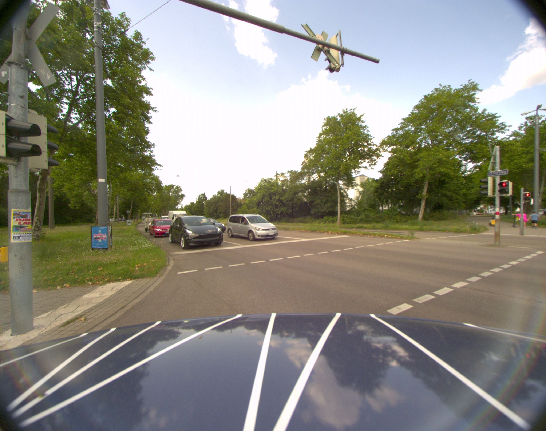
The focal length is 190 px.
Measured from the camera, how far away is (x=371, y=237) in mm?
11942

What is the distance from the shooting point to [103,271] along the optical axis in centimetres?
556

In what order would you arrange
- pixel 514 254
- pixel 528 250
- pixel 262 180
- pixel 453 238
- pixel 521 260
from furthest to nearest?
1. pixel 262 180
2. pixel 453 238
3. pixel 528 250
4. pixel 514 254
5. pixel 521 260

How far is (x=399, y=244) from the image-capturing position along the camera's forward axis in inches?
382

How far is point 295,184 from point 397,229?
50.8 ft

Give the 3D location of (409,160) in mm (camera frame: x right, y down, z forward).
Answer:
(14974, -6290, 21145)

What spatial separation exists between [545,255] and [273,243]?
10.6 m

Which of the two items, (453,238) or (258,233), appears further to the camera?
(453,238)

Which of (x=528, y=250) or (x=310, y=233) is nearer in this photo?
(x=528, y=250)

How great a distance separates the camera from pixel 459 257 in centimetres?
678

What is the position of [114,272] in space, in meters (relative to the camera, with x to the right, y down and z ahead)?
(-4.71, 1.60, 5.65)

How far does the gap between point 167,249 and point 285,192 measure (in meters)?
26.1

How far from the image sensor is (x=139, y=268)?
5.61m

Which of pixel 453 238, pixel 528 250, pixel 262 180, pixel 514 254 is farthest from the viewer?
pixel 262 180

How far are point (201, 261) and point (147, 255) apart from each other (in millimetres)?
2226

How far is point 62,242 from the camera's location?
36.8ft

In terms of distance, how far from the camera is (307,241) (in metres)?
11.2

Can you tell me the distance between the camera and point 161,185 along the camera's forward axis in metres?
36.3

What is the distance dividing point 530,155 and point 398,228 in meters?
19.0

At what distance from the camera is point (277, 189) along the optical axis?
107ft

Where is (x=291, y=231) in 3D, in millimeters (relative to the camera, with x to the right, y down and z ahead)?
(1526, 1287, 17358)

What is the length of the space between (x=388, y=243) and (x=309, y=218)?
21864mm

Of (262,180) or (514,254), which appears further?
(262,180)
